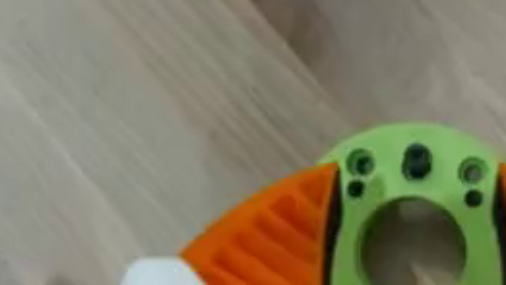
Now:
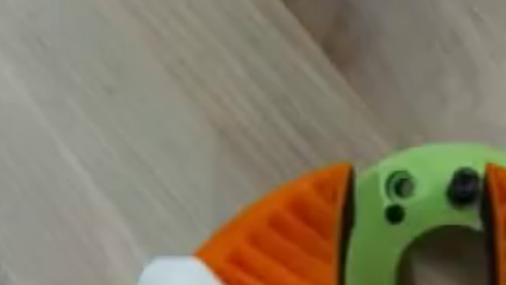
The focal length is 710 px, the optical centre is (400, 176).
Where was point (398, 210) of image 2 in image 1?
[359, 185]
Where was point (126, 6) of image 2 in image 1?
[109, 11]
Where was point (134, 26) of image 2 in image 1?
[116, 28]
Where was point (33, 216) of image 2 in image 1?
[29, 205]
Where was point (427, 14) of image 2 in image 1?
[382, 9]
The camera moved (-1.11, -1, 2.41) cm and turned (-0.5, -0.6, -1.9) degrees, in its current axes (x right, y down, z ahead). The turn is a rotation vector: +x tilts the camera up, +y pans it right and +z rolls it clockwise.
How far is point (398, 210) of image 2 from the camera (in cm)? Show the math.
In image 1: (359, 185)
Lens distortion: small
With the camera's turn undone = (359, 185) rotated by (0.5, 0.6, 1.9) degrees = (366, 178)
Disparity in x = 366 - 398 = -32 px
Pixels from centre = 366 - 400 = -34 px
Depth = (focal length · move right - pixels from centre · move ahead) / disparity = (710 · (-1.11) - (-34) · 2.41) / (-32) = (-788.1 - (-81.94)) / (-32) = -706.16 / (-32) = 22.1 cm
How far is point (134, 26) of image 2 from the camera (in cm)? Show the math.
In image 1: (116, 28)
Lens distortion: small
With the camera's turn undone = (116, 28) rotated by (0.5, 0.6, 1.9) degrees = (129, 13)
Disparity in y = 13 - 26 = -13 px
Pixels from centre = 13 - 176 = -163 px
Depth = (focal length · move down - pixels from centre · move ahead) / disparity = (710 · (-1) - (-163) · 2.41) / (-13) = (-710 - (-392.83)) / (-13) = -317.17 / (-13) = 24.4 cm
